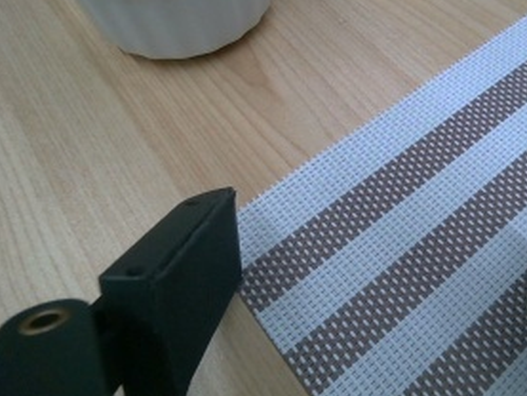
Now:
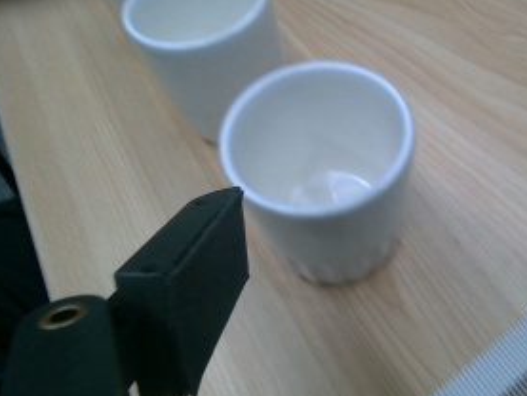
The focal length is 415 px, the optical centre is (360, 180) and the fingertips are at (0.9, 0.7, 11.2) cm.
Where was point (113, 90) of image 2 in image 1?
out of view
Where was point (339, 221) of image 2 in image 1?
out of view
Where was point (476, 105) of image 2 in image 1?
out of view
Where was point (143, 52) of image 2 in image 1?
out of view
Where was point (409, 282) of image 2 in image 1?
[279, 60]
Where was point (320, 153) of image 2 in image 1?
out of view
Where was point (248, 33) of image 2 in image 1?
out of view
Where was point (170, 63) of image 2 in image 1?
out of view
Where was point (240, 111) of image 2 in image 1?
out of view
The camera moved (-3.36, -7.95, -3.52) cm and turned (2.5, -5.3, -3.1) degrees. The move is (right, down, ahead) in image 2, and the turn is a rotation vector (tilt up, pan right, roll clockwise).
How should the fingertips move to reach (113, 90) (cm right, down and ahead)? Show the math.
Same point in image 1: out of view, so can't triangulate
Depth by eye ≈ 25.0 cm
Right of the camera ≈ -15.1 cm
Down from the camera ≈ -5.5 cm
Offset = (right, down, depth) - fingertips = (-15.1, -5.5, 25.0) - (0.9, 0.7, 11.2) = (-16.0, -6.2, 13.8) cm
Is that point where the fingertips would close? no
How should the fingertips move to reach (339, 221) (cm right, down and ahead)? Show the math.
Same point in image 1: out of view, so can't triangulate
Depth by eye ≈ 13.0 cm
Right of the camera = (x - centre x) · depth / focal length = (339 - 360) · 13.0 / 415 = -0.7 cm
Down from the camera = (y - centre y) · depth / focal length = (221 - 180) · 13.0 / 415 = 1.3 cm
Offset = (right, down, depth) - fingertips = (-0.7, 1.3, 13.0) - (0.9, 0.7, 11.2) = (-1.6, 0.6, 1.8) cm
Is that point where the fingertips would close? maybe
